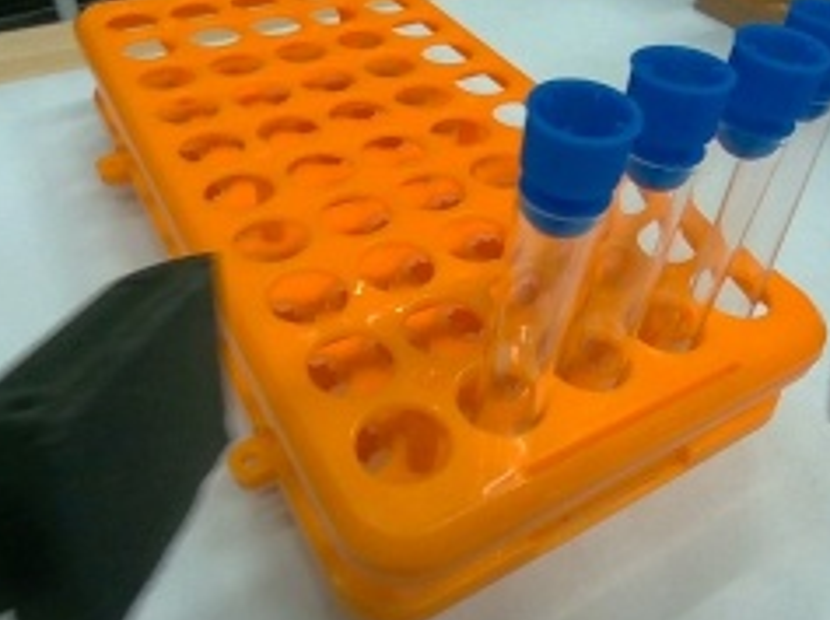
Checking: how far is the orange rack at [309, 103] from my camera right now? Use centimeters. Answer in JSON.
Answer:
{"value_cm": 23}
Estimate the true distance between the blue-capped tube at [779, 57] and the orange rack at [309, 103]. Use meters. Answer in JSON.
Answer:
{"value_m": 0.15}
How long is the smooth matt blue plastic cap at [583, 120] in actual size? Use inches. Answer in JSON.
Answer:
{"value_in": 1}
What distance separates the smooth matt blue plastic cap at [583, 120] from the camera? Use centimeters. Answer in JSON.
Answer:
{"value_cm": 11}
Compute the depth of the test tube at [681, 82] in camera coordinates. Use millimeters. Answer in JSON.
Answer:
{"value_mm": 122}
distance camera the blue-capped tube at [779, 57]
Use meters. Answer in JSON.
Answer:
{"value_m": 0.13}
